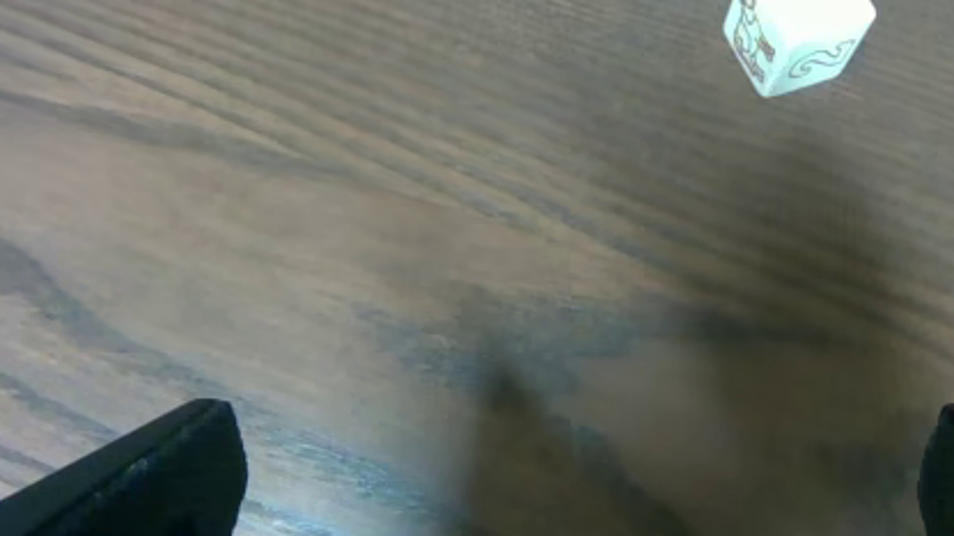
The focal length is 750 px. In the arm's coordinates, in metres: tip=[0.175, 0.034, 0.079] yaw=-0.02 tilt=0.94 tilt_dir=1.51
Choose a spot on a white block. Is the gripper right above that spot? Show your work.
White block: at (803, 10)
Where the gripper would land: (549, 500)
Gap right in the image ≈ 0.068 m
Gap up in the image ≈ 0.125 m
Image right, in the arm's axes = (cos(yaw), sin(yaw)) = (cos(-0.02), sin(-0.02)) = (1.000, -0.020)
Image up, in the arm's axes = (-sin(yaw), cos(yaw)) = (0.020, 1.000)
Move = gap right * image right + gap up * image up = 0.068 * (1.000, -0.020) + 0.125 * (0.020, 1.000) = (0.071, 0.124) m
Goal = tip + move = (0.175, 0.034) + (0.071, 0.124) = (0.246, 0.158) m
Length of the move = sqrt(0.071^2 + 0.124^2) = 0.143 m
Lined up (within 0.02 m)? 0.143 >= 0.02, so no
